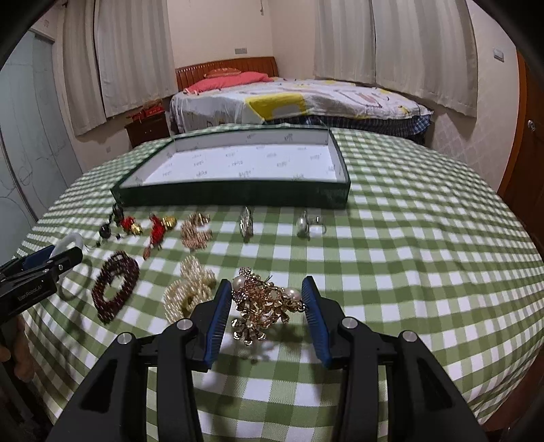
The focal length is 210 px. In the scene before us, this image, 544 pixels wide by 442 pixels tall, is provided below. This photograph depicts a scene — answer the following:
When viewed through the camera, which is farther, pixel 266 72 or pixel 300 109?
pixel 266 72

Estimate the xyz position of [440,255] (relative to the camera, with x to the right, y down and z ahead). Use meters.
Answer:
(0.175, 0.022, 0.153)

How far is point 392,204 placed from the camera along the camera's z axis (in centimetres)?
21.9

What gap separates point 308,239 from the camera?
189 mm

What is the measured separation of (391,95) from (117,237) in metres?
1.635

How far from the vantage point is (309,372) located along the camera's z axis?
102 millimetres

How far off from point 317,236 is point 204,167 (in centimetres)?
23.2

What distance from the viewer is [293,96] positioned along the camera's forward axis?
59.6 cm

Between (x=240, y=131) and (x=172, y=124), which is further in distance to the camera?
(x=172, y=124)

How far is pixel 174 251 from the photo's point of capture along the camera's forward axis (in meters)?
0.192

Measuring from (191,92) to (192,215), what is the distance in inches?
84.69

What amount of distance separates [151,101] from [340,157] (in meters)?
2.358

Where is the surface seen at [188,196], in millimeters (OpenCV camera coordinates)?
(-92, -43, 237)

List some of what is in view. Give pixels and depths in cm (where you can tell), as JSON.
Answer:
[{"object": "gold bracelet", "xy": [195, 231]}, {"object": "bed", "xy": [289, 99], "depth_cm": 58.9}, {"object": "bangle", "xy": [71, 241]}, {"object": "pearl ring", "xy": [306, 224]}, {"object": "dark red bead bracelet", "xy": [115, 285]}]

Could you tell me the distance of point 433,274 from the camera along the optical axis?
0.460ft

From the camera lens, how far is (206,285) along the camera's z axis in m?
0.150

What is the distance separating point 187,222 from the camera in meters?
0.221
